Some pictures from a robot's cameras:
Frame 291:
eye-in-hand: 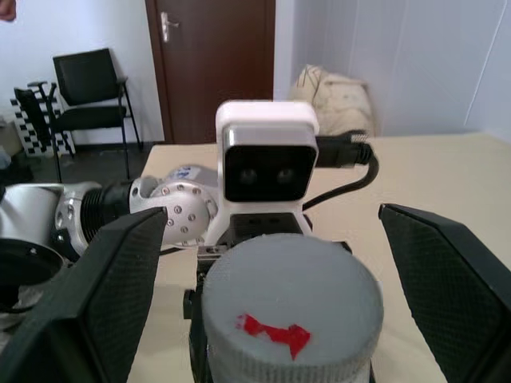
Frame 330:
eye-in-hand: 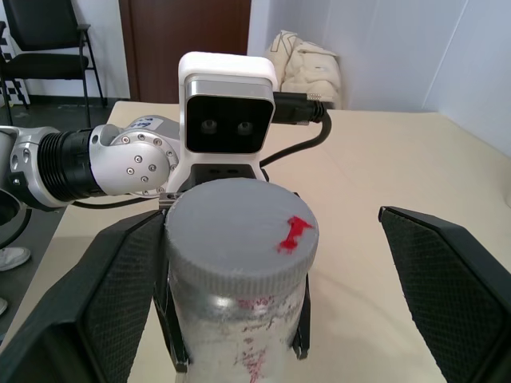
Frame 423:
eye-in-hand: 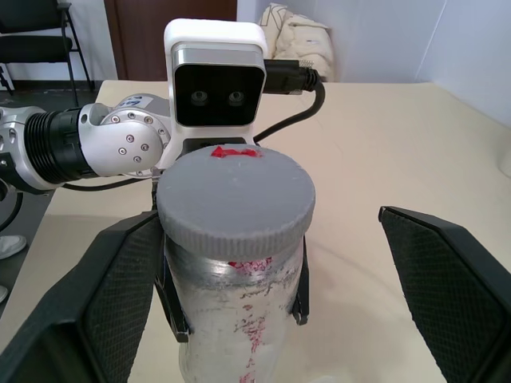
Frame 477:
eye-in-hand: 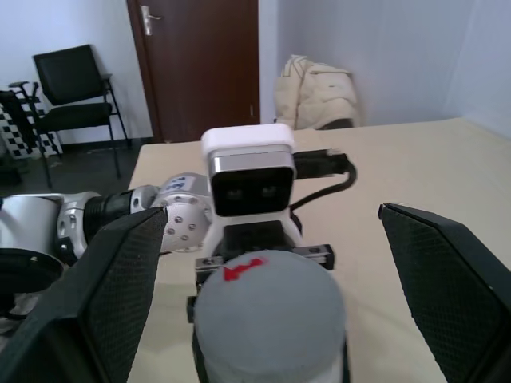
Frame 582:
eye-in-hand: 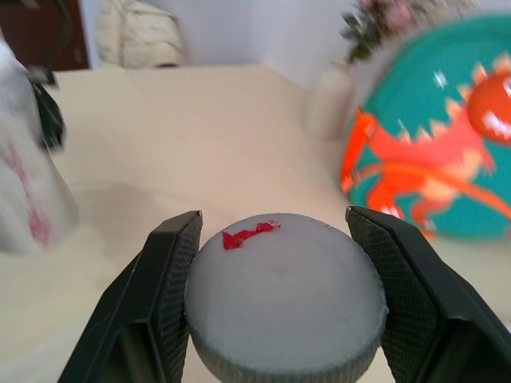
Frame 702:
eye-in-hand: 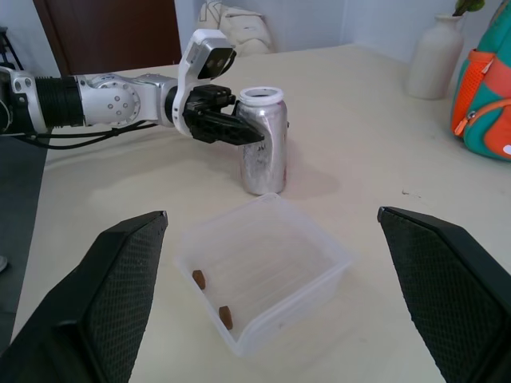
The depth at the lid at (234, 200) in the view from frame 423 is 8.6 cm.
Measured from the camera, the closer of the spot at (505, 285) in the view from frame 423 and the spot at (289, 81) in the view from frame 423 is the spot at (505, 285) in the view from frame 423.
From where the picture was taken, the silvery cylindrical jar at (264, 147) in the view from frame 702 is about 32.5 cm away.
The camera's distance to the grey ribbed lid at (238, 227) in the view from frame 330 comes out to 9.1 cm.
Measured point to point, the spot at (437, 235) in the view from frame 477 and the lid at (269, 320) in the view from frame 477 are 5.0 cm apart.
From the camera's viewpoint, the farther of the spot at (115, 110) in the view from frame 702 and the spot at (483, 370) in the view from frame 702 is the spot at (115, 110) in the view from frame 702.
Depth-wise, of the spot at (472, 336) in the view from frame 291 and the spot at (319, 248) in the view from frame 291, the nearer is the spot at (472, 336) in the view from frame 291.
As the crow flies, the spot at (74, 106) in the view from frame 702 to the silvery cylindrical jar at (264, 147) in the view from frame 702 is 21.4 cm.
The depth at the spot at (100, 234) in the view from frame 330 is 7.5 cm.
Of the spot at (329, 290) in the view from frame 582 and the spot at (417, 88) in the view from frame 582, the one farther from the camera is the spot at (417, 88) in the view from frame 582.
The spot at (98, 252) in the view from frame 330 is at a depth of 6.9 cm.
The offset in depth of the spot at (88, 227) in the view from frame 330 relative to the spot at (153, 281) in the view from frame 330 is 25.9 cm.
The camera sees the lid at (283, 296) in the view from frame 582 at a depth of 7.1 cm.
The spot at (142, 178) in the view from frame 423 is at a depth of 25.3 cm.
